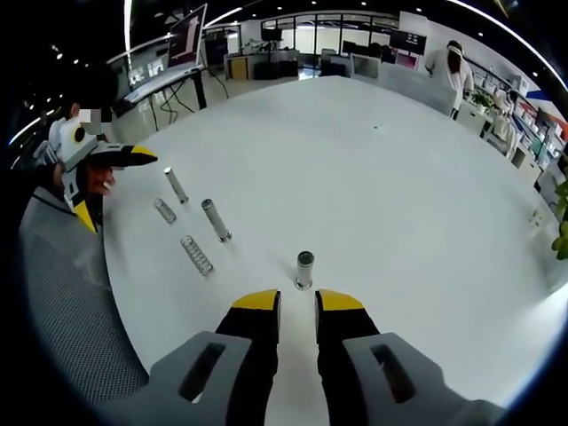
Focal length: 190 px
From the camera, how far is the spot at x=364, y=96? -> Looks like 601 mm.
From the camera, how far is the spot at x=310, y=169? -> Looks like 282 mm.
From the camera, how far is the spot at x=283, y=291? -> Looks like 165 mm.
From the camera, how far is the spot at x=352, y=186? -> Looks like 256 mm.
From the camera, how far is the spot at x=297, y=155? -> Looks like 308 mm.
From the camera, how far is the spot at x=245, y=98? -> Looks like 565 mm.
